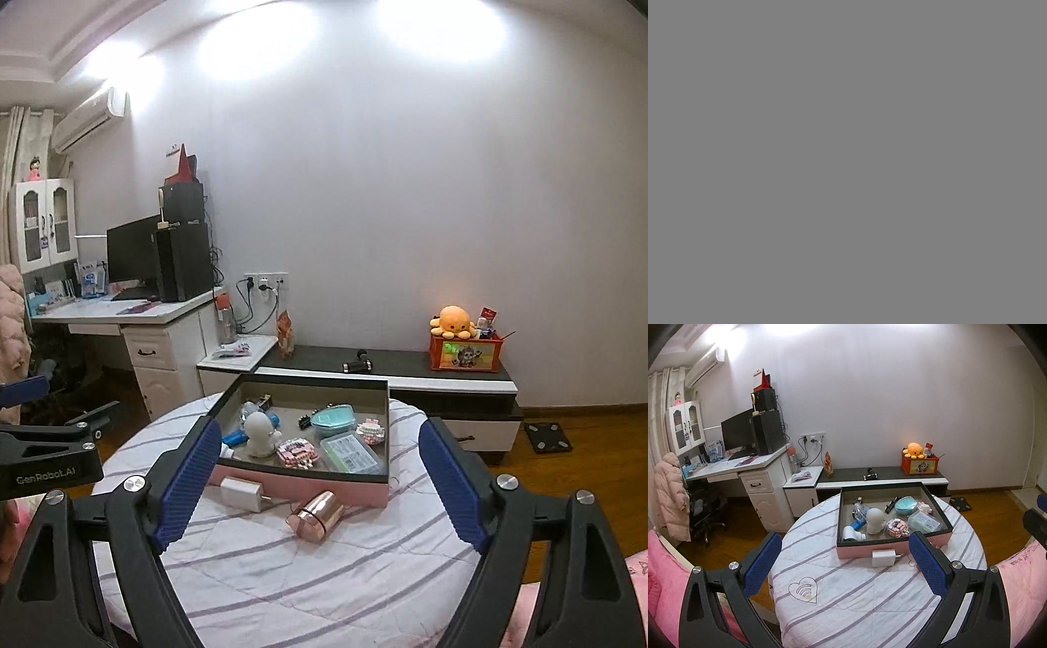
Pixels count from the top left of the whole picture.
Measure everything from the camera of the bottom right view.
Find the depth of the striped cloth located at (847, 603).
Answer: approx. 9.2 in
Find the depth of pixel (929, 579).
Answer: approx. 2.6 in
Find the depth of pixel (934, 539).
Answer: approx. 11.8 in
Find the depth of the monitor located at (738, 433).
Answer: approx. 49.5 in
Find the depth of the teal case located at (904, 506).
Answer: approx. 16.4 in
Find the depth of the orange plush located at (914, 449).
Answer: approx. 47.3 in
